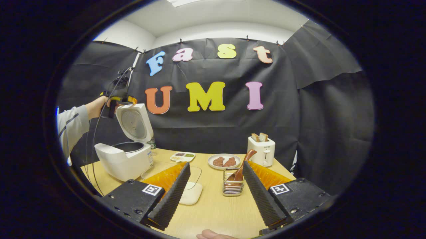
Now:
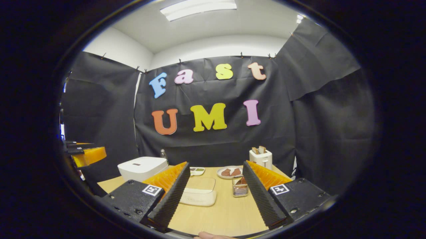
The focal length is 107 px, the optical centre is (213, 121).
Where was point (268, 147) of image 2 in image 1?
[270, 135]
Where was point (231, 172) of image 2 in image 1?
[224, 161]
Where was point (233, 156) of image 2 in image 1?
[229, 143]
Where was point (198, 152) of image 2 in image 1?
[190, 135]
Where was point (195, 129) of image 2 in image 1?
[190, 109]
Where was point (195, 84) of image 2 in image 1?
[194, 62]
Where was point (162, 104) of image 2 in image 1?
[157, 82]
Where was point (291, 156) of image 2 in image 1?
[292, 150]
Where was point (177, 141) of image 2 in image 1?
[168, 121]
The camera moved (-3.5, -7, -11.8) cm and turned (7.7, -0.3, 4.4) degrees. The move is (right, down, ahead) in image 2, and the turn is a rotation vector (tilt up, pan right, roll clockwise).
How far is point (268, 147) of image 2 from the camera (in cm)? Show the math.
Match in image 1: (270, 135)
Lens distortion: too large to triangulate
Depth by eye ≈ 100.5 cm
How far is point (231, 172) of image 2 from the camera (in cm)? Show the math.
Match in image 1: (224, 161)
Lens distortion: too large to triangulate
Depth by eye ≈ 71.8 cm
